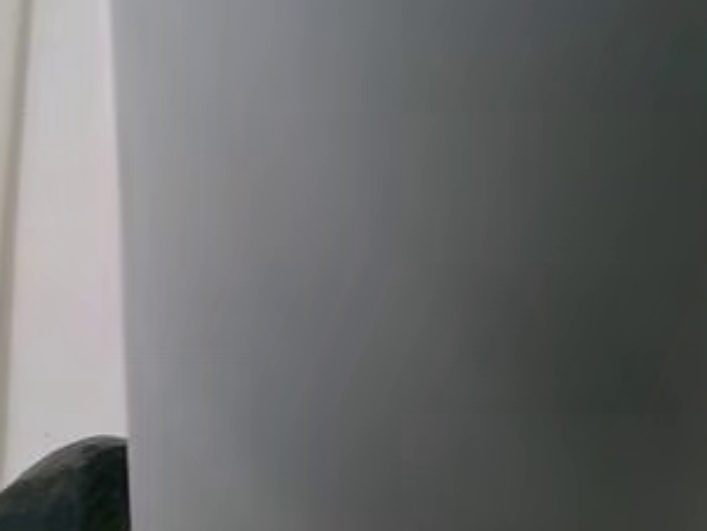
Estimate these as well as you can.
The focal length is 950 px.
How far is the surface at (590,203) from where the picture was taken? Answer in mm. 49 mm
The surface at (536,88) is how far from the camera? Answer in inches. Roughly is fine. 2 in
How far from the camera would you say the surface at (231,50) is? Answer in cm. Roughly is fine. 5 cm
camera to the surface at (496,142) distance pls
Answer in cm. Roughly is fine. 5 cm
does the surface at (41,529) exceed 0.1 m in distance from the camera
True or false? false
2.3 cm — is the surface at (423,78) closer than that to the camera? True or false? false
